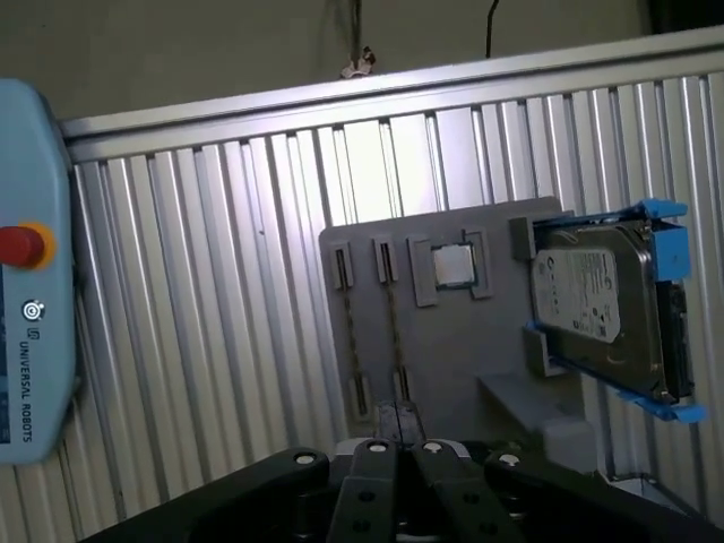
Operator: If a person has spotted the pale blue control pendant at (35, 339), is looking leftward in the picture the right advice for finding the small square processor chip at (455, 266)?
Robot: no
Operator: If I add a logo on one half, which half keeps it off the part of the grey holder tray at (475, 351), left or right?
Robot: left
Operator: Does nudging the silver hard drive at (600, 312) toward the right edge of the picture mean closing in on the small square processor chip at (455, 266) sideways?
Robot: no
